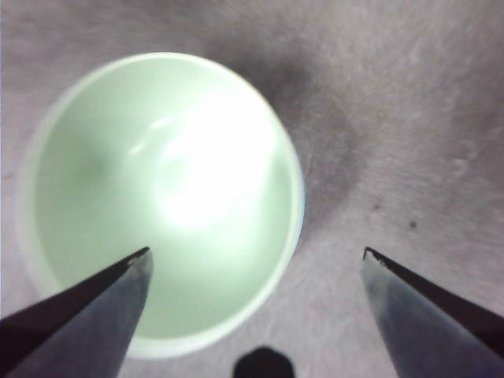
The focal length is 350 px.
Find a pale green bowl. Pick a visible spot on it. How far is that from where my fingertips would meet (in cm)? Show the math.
Where the fingertips would meet: at (257, 256), depth ~ 13.4 cm
Pale green bowl: at (161, 153), depth ~ 24.0 cm
Forward = object depth - fingertip depth = 24.0 - 13.4 = 10.6 cm
Right of the fingertips ~ -6.5 cm
Down from the fingertips ~ -4.9 cm
Straight-line distance = sqrt(forward**2 + right**2 + down**2) = sqrt(10.6**2 + (-6.5)**2 + (-4.9)**2) = 13.4 cm
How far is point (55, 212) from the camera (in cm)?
19.6
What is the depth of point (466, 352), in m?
0.079
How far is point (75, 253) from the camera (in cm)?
19.7
